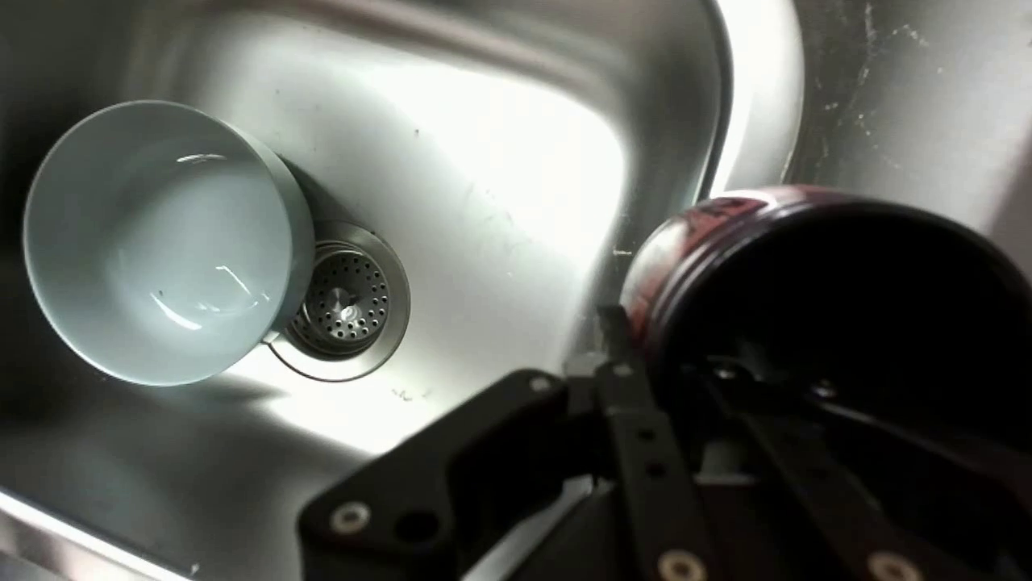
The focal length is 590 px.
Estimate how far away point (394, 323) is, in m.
0.425
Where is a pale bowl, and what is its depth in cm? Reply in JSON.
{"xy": [162, 241], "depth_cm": 43.4}
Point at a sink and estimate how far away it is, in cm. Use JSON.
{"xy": [476, 267], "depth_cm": 41.3}
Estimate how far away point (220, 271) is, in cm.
43.4
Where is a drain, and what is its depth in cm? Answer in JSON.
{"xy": [347, 302], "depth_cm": 43.0}
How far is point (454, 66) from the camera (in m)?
0.404
